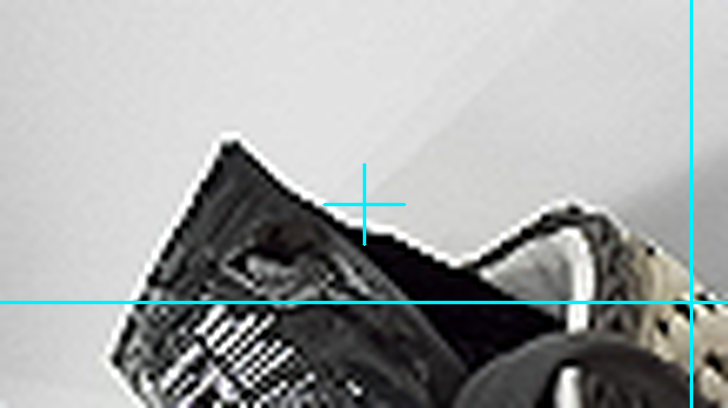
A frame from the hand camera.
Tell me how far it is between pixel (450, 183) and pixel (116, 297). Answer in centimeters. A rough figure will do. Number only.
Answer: 53
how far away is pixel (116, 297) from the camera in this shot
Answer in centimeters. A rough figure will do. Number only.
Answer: 79
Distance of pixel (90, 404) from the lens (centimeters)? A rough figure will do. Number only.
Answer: 104
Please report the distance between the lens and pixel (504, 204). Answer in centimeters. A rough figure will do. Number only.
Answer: 47
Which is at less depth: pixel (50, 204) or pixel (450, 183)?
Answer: pixel (450, 183)
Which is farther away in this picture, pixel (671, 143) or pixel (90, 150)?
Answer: pixel (90, 150)
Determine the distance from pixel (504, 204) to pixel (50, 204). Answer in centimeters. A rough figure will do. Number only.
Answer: 56
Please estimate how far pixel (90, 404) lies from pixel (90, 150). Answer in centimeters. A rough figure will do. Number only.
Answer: 62
